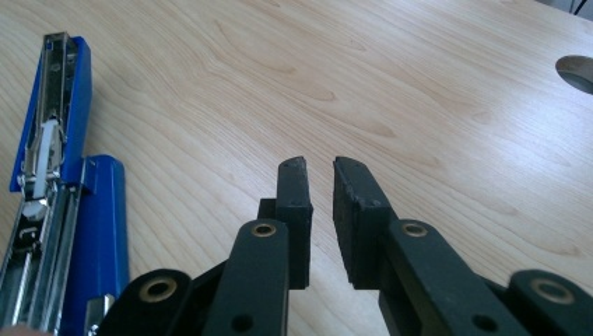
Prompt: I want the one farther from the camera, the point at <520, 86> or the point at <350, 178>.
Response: The point at <520, 86>.

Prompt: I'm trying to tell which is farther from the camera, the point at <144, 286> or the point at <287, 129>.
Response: The point at <287, 129>.

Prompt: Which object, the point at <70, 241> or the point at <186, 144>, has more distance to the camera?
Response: The point at <186, 144>.

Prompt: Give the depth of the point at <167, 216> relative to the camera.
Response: 0.170 metres.

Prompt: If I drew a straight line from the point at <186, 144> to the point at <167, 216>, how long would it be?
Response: 0.050 metres.

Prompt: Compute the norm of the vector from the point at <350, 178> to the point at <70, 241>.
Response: 0.133 metres.

